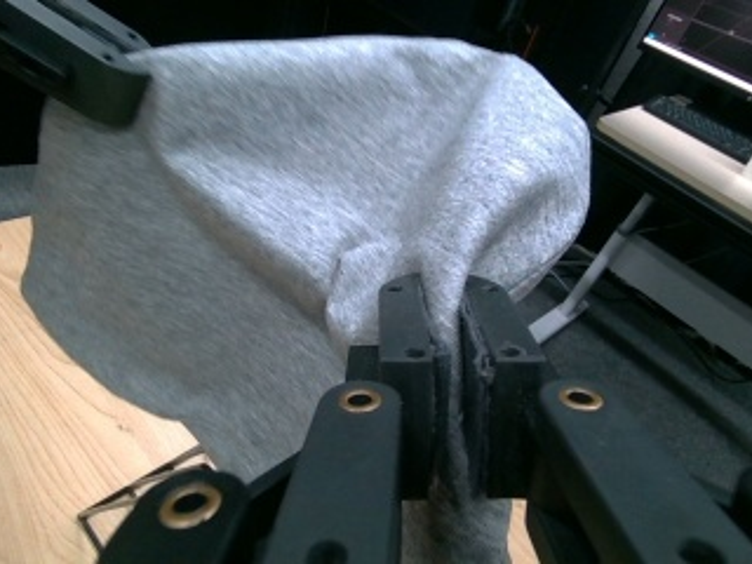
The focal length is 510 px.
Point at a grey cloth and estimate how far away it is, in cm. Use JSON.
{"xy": [327, 165], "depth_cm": 16.8}
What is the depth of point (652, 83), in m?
1.428
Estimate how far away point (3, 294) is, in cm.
45.9
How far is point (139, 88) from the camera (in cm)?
15.2
